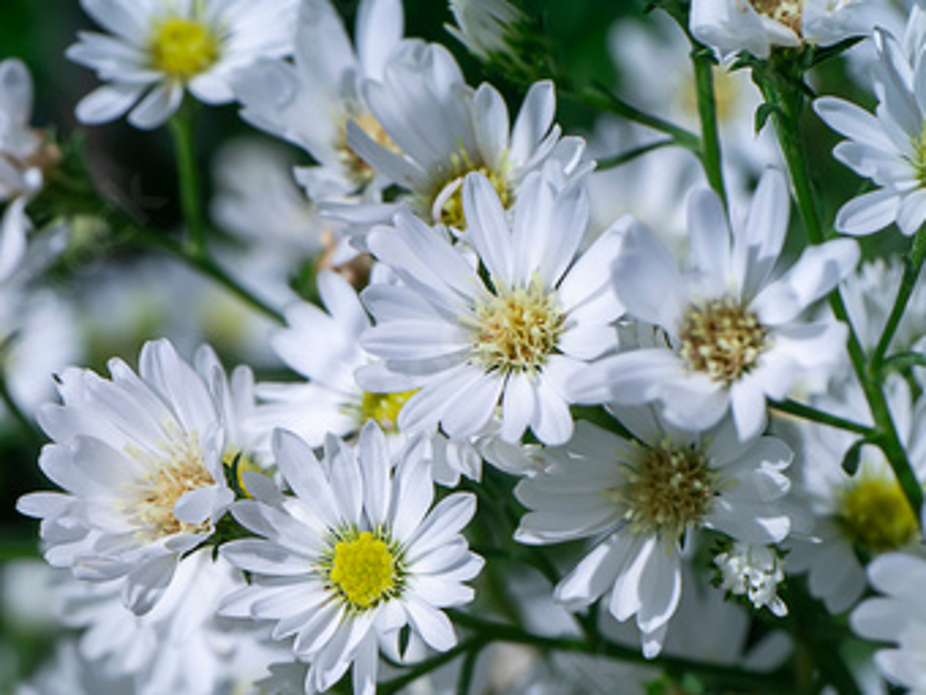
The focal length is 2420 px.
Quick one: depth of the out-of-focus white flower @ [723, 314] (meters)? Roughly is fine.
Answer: 0.21m
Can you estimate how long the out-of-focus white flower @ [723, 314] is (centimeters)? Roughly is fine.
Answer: 3cm
